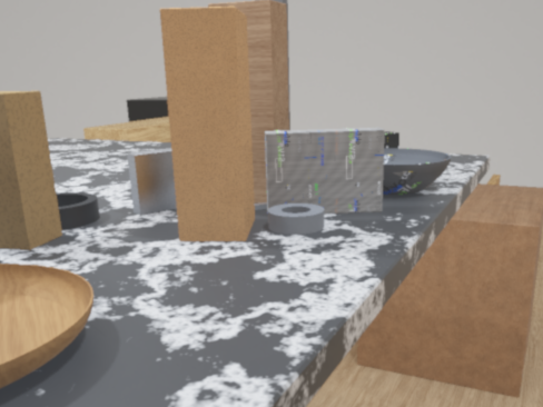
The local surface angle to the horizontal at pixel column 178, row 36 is 90 degrees.
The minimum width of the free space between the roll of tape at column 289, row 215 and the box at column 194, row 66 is 0.7 inches.
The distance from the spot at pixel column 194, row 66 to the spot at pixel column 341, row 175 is 8.5 inches.
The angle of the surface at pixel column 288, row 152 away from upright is 0 degrees.
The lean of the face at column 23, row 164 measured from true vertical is 0 degrees.
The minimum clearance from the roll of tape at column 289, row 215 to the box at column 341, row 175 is 0.7 inches.
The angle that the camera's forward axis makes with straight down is 77 degrees.
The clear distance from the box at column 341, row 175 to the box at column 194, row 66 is 0.7 inches.
